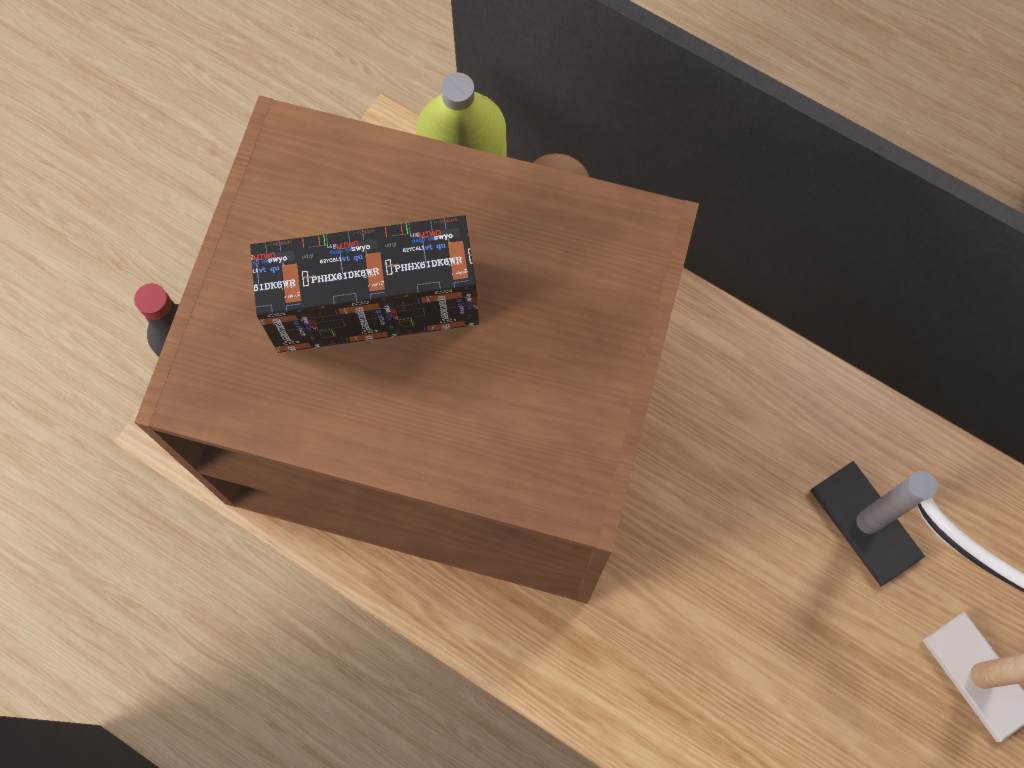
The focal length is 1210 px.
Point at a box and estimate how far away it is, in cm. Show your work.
Pixel: (365, 284)
Edges: (255, 299), (473, 270)
Apparent size = sqrt((473 - 255)^2 + (299 - 270)^2) = 220 px
Actual size: about 16.8 cm
Depth = focal length * actual size / apparent size = 1210 * 16.8 / 220 = 92.4 cm
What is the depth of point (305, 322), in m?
0.953
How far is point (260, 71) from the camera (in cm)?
218.8
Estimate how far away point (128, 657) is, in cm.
187.9
